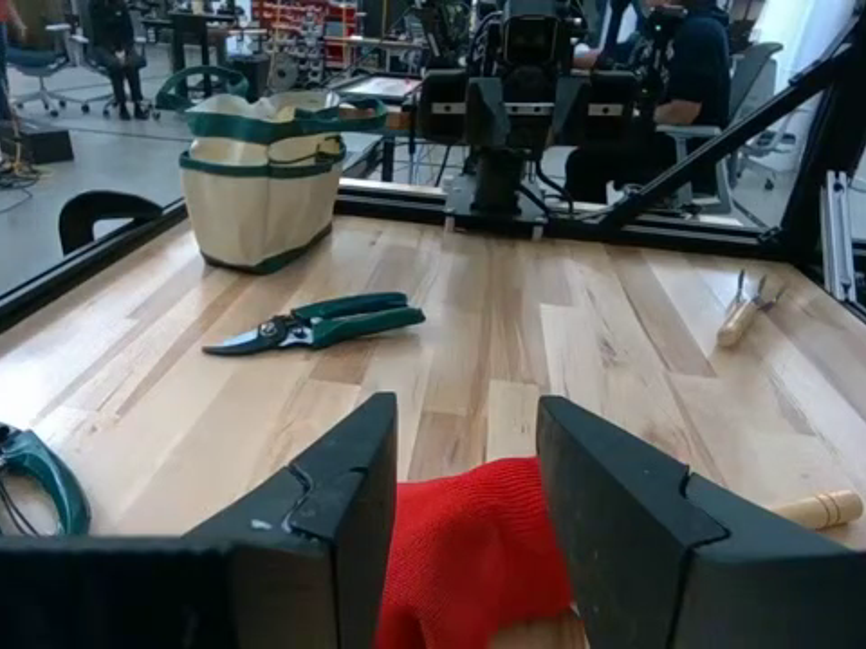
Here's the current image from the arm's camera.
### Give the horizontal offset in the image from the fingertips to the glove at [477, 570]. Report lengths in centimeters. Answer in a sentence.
The left/right gap between the gripper fingers and the glove at [477, 570] measures 1.3 centimeters to the right.

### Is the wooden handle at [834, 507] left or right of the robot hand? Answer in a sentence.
The side of the gripper that the wooden handle at [834, 507] is on is the right.

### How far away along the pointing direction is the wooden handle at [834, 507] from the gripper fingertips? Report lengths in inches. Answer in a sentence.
Depth-wise, along the approach, the wooden handle at [834, 507] lies in front of the fingers by 6.4 inches.

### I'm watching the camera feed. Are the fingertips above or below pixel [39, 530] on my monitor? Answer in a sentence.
In the 2D image, the fingertips are above pixel [39, 530].

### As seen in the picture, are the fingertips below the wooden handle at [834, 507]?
No.

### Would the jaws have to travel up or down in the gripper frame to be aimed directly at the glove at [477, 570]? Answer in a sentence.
For pointing at the glove at [477, 570], the required vertical shift in the gripper's own frame is down.

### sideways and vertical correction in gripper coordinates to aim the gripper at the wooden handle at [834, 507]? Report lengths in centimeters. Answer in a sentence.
Aligning the claw with the wooden handle at [834, 507] in the gripper's frame takes 21.4 centimeters to the right and 14.0 centimeters down.

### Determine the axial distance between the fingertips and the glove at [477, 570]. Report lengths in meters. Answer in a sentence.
Along the tool axis, the glove at [477, 570] sits beyond the tool tip by 0.076 meters.

